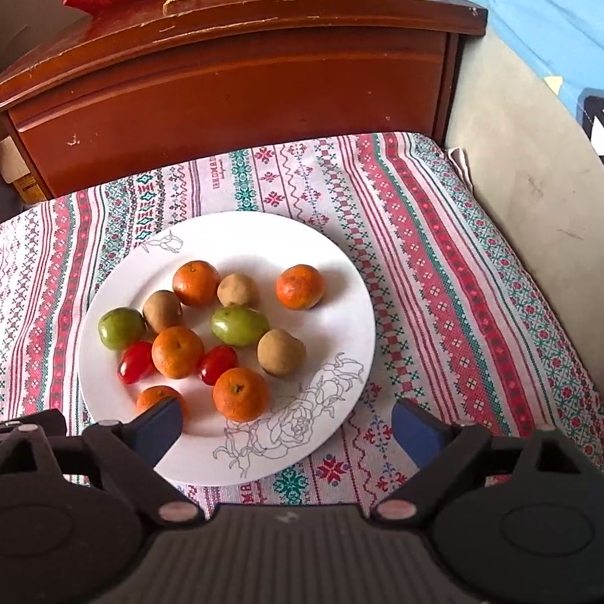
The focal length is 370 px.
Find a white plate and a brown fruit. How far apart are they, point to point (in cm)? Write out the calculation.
White plate: at (216, 451), depth ≈ 20.2 cm
Brown fruit: at (282, 354), depth ≈ 21.3 cm
Difference across the image ≈ 6.8 cm
Depth difference = 21.3 - 20.2 = 1.1 cm
Distance = √(difference across the image² + depth difference²) = √(6.8² + 1.1²) = 6.9 cm
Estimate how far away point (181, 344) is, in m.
0.220
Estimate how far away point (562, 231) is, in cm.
21.3
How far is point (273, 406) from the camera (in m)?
0.221
